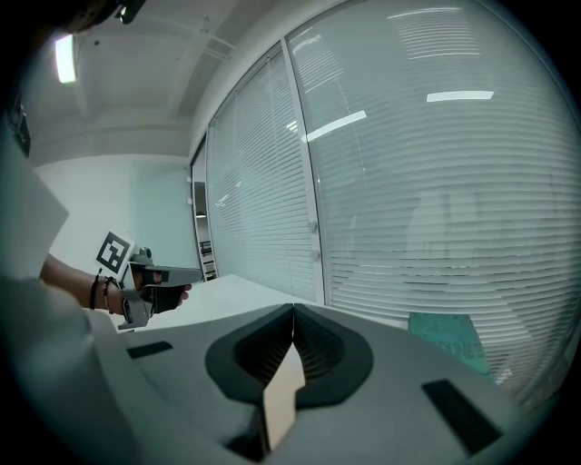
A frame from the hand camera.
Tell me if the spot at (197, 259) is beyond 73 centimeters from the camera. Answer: yes
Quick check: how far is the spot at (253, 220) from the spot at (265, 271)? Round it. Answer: roughly 27 centimeters
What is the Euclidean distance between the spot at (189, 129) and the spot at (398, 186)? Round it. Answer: roughly 315 centimeters
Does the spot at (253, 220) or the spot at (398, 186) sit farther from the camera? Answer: the spot at (253, 220)
